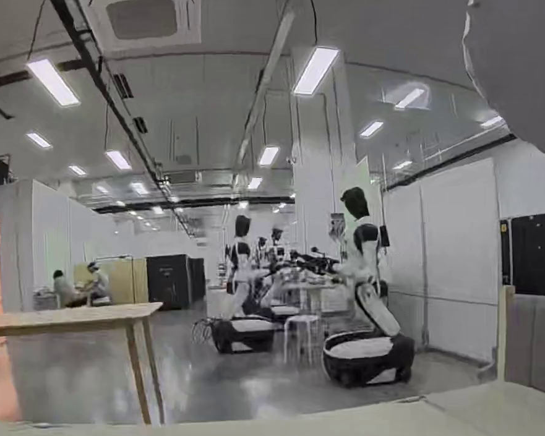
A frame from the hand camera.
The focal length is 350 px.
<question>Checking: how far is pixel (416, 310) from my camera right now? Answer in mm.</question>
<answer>3458 millimeters</answer>
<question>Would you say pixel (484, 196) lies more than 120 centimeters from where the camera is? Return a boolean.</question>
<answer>true</answer>
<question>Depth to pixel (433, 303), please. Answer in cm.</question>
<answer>319.3 centimeters</answer>
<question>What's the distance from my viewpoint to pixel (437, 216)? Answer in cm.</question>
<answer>322.8 centimeters</answer>
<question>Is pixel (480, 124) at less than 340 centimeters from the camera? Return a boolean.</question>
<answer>false</answer>
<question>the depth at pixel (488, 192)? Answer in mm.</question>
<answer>2585 millimeters</answer>
